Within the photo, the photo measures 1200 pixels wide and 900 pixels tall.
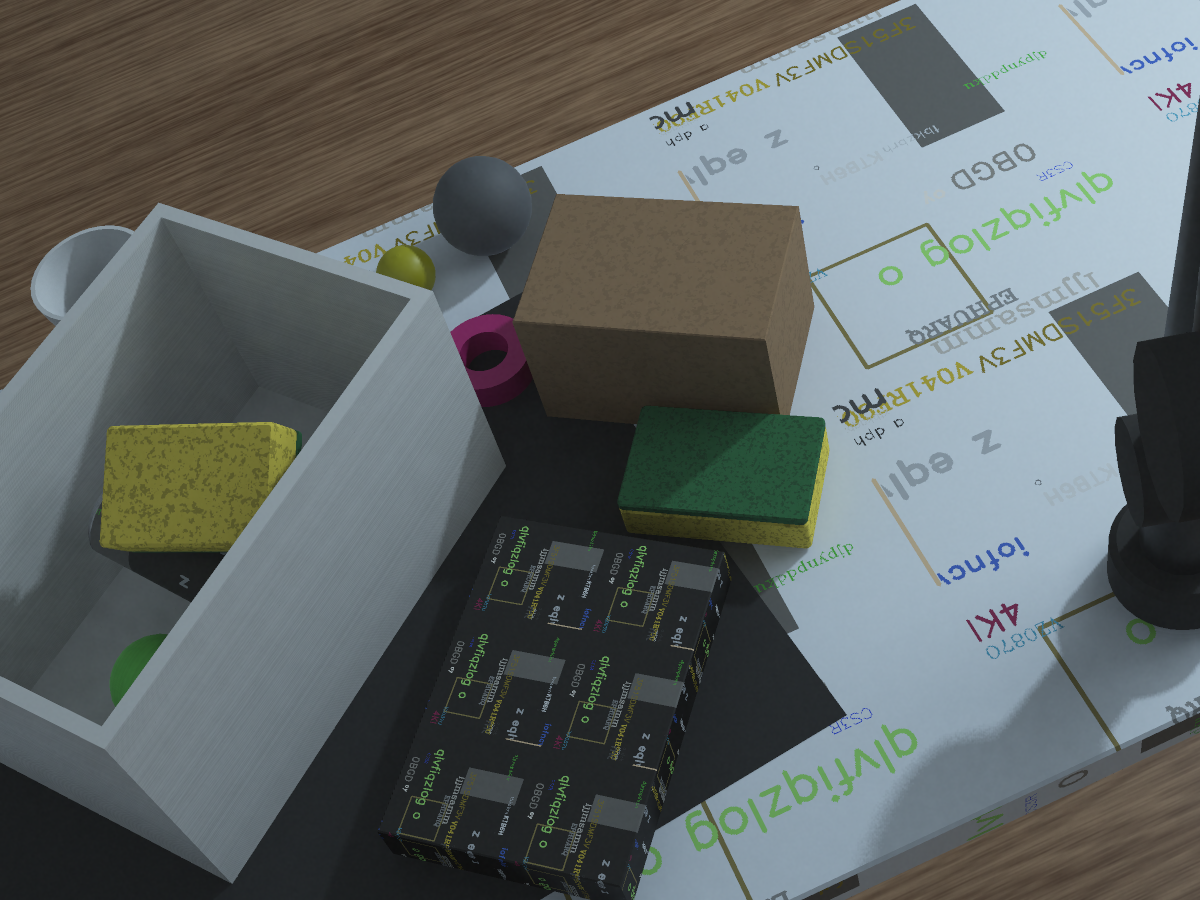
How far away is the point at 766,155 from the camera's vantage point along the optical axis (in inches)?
48.34

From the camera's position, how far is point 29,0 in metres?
2.632

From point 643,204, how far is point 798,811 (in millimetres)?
377

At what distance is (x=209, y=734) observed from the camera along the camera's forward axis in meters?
0.926

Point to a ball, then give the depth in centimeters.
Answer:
(482, 206), 117.3 centimeters

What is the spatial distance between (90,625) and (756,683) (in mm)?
416

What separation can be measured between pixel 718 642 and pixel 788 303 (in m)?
0.206

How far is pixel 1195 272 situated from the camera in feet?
2.419

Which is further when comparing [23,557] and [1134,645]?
[23,557]

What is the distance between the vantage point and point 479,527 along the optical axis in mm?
1095

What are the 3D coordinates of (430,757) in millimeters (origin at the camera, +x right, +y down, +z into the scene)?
(-92, 167, 974)

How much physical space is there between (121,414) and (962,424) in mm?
505

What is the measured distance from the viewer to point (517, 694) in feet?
3.236

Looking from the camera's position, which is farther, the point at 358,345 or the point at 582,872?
the point at 358,345

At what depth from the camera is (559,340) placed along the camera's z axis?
1061 millimetres

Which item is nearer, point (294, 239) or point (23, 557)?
point (23, 557)

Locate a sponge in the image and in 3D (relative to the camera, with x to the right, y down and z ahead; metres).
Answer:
(725, 476), at (0.073, 0.015, 1.042)

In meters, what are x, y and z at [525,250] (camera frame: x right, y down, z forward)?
(-0.051, -0.136, 1.221)

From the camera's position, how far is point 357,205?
2.250 m
